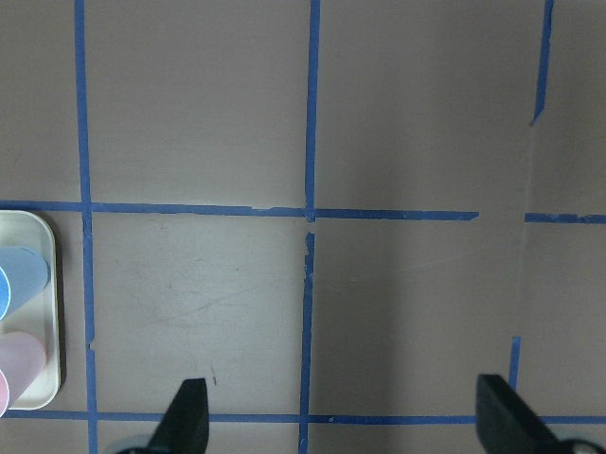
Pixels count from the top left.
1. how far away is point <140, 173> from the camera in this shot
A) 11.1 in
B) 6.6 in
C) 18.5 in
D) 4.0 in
C
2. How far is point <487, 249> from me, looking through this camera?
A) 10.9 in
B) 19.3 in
B
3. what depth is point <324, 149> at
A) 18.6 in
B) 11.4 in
A
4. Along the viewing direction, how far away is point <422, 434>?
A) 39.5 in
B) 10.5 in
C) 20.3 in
C
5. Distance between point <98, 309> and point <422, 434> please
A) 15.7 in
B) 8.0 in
A
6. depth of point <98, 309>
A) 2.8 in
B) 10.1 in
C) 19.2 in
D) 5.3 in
C
